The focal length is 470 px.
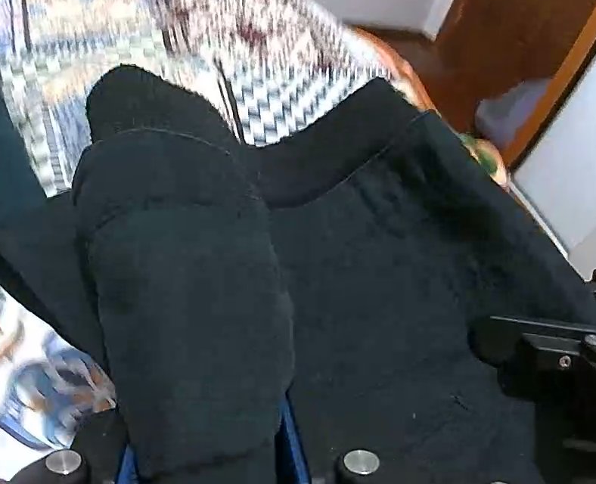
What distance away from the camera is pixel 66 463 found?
0.069 m

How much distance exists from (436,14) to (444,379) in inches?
99.93

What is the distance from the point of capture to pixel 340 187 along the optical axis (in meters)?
0.190

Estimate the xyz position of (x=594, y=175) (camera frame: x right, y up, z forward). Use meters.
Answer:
(0.951, 0.210, 1.242)

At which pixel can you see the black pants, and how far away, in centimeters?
(378, 254), 18.2 centimeters

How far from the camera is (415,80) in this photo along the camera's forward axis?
58.2 cm

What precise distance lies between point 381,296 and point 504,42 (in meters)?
2.256

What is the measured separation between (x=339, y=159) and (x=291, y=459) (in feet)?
0.450

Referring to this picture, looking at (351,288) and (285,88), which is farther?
(285,88)

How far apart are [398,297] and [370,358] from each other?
2.8 cm

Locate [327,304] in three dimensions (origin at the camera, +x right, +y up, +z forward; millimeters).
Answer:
(11, -23, 171)

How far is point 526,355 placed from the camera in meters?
0.155

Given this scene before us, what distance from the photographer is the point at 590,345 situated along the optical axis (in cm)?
14.0

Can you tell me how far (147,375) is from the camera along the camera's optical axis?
3.39 inches

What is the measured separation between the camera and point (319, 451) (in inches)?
3.21

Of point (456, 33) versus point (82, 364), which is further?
point (456, 33)

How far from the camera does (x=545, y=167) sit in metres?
1.390

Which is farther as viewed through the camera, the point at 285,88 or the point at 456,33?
the point at 456,33
